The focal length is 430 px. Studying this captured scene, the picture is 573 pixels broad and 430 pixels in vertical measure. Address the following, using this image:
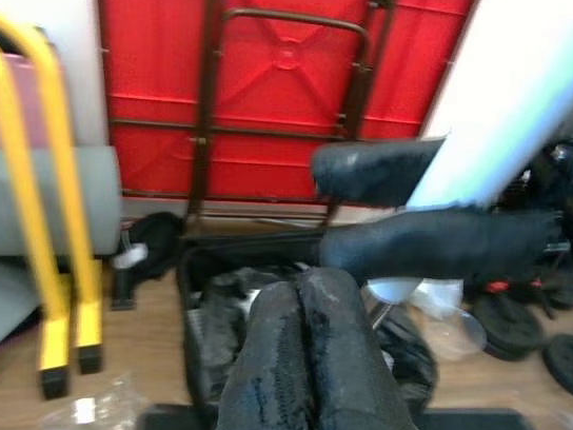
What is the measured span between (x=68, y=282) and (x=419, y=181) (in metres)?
0.984

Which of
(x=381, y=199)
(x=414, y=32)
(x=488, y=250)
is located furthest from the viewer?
(x=414, y=32)

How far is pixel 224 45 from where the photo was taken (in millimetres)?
901

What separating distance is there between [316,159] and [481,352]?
44.42 inches

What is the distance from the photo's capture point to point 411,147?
164 mm

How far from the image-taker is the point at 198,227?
1096 mm

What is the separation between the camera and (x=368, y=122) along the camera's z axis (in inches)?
42.56

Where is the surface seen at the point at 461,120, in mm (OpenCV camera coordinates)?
(55, -30, 136)

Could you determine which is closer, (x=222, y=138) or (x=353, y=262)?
(x=353, y=262)

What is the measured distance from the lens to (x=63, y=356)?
864 millimetres

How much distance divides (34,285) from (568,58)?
1.029 meters

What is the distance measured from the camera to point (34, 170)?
0.798 metres

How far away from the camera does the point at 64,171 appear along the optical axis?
77.5 cm

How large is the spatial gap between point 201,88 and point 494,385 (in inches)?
38.31

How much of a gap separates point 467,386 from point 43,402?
93.5 centimetres

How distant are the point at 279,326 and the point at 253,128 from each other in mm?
969

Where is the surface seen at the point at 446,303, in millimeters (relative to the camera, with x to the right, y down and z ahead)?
(423, 233, 1135)

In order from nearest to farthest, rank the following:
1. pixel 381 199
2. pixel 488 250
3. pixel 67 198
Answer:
pixel 488 250
pixel 381 199
pixel 67 198

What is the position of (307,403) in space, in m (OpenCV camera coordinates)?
(0.003, 0.029, 0.066)

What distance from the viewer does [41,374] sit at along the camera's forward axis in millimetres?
830

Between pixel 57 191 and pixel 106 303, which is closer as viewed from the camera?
pixel 57 191

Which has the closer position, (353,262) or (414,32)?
(353,262)

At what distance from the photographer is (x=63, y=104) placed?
0.720 m
